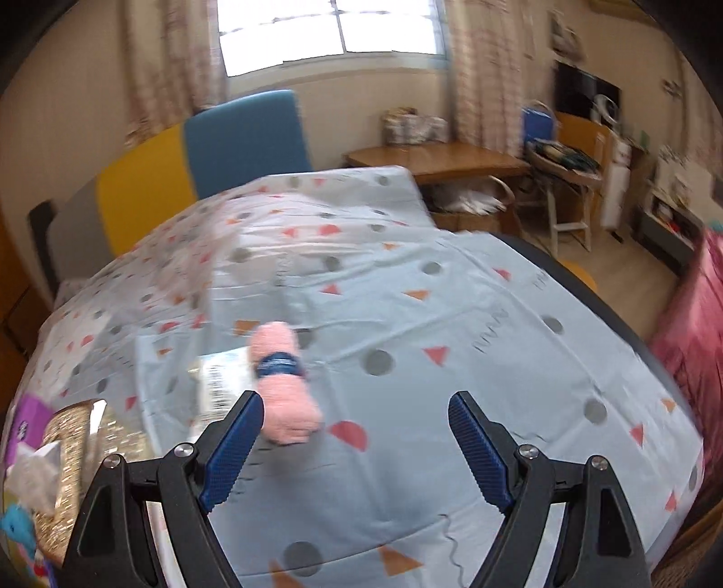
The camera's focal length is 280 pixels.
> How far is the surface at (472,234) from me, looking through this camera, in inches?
About 17.3 inches
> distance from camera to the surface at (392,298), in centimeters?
About 34.7 centimeters
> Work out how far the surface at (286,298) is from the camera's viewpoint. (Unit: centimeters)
About 35.9 centimeters
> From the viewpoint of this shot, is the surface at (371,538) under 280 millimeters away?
Yes
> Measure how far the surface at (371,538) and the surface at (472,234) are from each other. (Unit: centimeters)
About 45.8 centimeters
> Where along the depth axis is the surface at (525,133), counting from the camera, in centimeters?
About 104.7 centimeters
